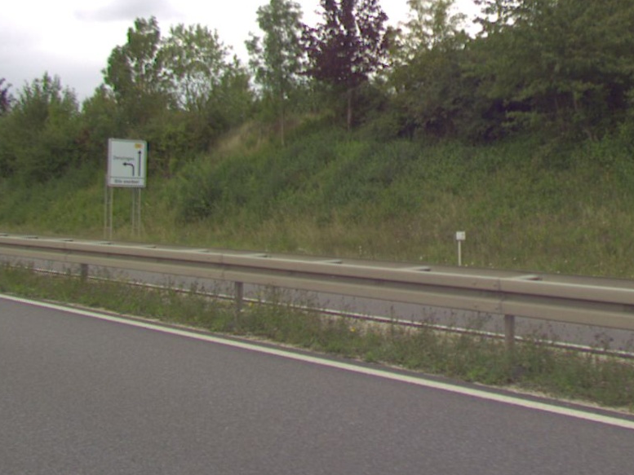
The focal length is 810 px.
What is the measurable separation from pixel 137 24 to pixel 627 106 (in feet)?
101

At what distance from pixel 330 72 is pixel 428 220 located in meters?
12.0

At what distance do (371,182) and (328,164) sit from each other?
439cm

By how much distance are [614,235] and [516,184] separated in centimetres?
566

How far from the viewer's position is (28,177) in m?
54.7

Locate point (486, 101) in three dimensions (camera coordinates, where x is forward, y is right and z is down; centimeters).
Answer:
(2847, 610, -473)

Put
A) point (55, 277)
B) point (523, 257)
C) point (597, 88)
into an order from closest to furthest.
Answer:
1. point (55, 277)
2. point (523, 257)
3. point (597, 88)

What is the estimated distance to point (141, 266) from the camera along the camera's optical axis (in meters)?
11.1

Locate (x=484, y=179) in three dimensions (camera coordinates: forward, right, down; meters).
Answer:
(27.43, 5.75, -1.92)

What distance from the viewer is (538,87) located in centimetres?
2461

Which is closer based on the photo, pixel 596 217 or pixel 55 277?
pixel 55 277

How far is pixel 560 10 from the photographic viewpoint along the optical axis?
2378 centimetres

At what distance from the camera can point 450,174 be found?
95.4 feet

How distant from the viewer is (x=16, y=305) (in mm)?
11807

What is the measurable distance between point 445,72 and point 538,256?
10434 millimetres

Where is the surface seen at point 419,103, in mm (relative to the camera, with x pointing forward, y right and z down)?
(32010, 4131, -5229)

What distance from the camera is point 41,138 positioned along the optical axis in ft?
176

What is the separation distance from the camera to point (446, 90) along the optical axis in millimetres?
29788

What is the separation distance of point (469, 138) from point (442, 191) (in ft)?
7.76

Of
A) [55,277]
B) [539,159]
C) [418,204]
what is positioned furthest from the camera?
[418,204]

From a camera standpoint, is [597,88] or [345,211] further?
[345,211]

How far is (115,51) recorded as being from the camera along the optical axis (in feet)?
157
